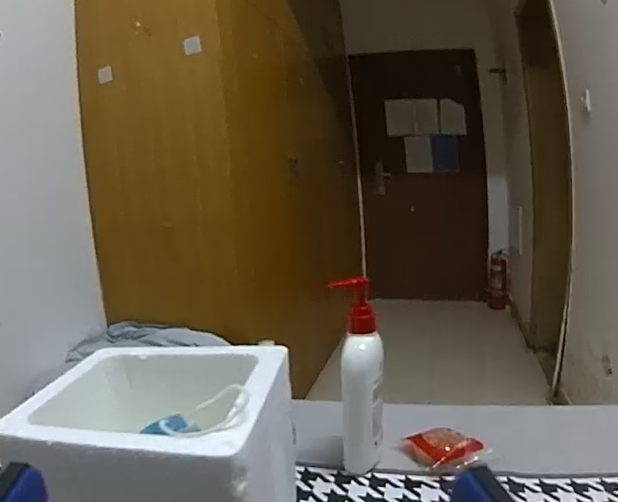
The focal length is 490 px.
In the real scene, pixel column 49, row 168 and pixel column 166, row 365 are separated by 1.4 m, point to point.
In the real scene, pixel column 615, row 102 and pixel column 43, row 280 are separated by 2.0 m, point to point.
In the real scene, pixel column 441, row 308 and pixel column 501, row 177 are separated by 1.2 m, point to point.
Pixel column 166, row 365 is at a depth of 0.4 m.
